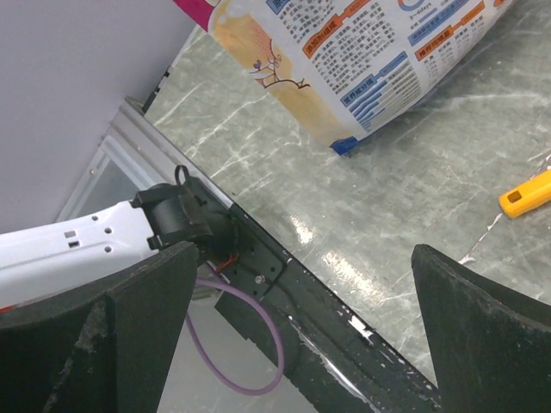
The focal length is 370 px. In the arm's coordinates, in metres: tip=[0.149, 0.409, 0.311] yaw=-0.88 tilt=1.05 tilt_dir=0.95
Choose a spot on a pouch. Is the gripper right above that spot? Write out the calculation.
Pouch: pixel (358, 52)
Going straight down, the gripper lands at: (419, 251)
Gap right in the image ≈ -0.019 m
Gap up in the image ≈ 0.162 m
Image right, in the arm's axes = (cos(yaw), sin(yaw)) = (cos(-0.88), sin(-0.88)) = (0.637, -0.771)
Image up, in the arm's axes = (-sin(yaw), cos(yaw)) = (0.771, 0.637)
Move = gap right × image right + gap up × image up = -0.019 × (0.637, -0.771) + 0.162 × (0.771, 0.637) = (0.113, 0.118) m
New position = tip + move = (0.149, 0.409) + (0.113, 0.118) = (0.262, 0.527) m
Length of the move = √(0.113² + 0.118²) = 0.163 m
Lined up (within 0.02 m)? 0.163 ≥ 0.02, so no
